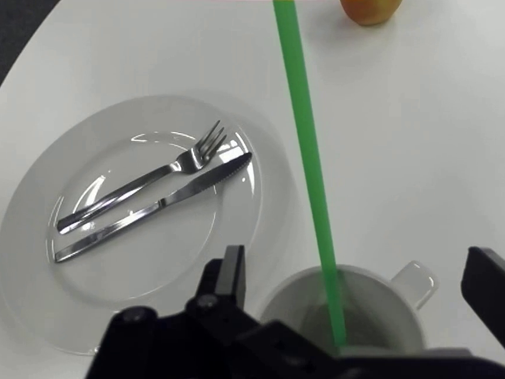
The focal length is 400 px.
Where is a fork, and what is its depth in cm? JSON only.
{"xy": [194, 158], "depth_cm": 37.7}
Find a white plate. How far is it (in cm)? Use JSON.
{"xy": [142, 268], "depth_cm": 34.5}
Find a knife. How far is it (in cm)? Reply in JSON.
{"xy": [210, 179], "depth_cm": 35.0}
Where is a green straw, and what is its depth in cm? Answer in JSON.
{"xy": [288, 23], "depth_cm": 14.4}
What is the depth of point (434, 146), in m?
0.342
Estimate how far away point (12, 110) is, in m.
0.493
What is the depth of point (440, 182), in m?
0.327
